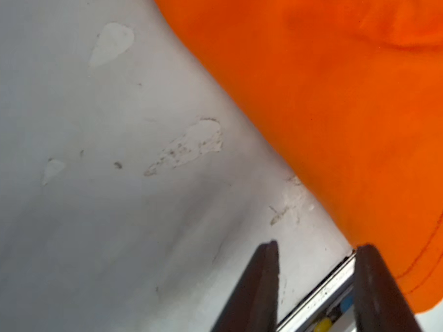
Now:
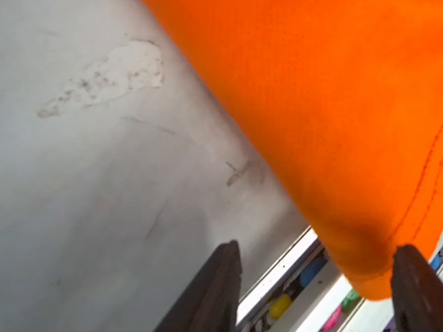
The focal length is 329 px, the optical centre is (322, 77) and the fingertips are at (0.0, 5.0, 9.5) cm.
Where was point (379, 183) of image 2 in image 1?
[402, 215]
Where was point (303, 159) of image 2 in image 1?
[337, 197]
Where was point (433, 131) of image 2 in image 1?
out of view
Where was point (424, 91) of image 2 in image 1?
out of view
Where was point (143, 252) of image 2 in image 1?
[210, 272]
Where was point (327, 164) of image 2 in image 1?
[356, 200]
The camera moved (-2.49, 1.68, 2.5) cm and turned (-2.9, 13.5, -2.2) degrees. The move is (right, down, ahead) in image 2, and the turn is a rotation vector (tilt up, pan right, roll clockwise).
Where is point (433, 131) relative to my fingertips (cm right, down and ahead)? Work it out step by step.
Same point in image 1: out of view, so can't triangulate
Depth by eye ~ 12.7 cm
Right of the camera = (x - centre x) * depth / focal length = (433 - 322) * 12.7 / 329 = 4.3 cm
Down from the camera = (y - centre y) * depth / focal length = (131 - 77) * 12.7 / 329 = 2.1 cm
From the fingertips = (right, down, depth) - fingertips = (4.3, 2.1, 12.7) - (0.0, 5.0, 9.5) = (4.3, -2.9, 3.2) cm
Is that point where the fingertips would close? no
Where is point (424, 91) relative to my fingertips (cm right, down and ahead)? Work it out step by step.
Same point in image 1: out of view, so can't triangulate
Depth by eye ~ 12.1 cm
Right of the camera = (x - centre x) * depth / focal length = (424 - 322) * 12.1 / 329 = 3.8 cm
Down from the camera = (y - centre y) * depth / focal length = (91 - 77) * 12.1 / 329 = 0.5 cm
From the fingertips = (right, down, depth) - fingertips = (3.8, 0.5, 12.1) - (0.0, 5.0, 9.5) = (3.8, -4.5, 2.6) cm
Is that point where the fingertips would close? no
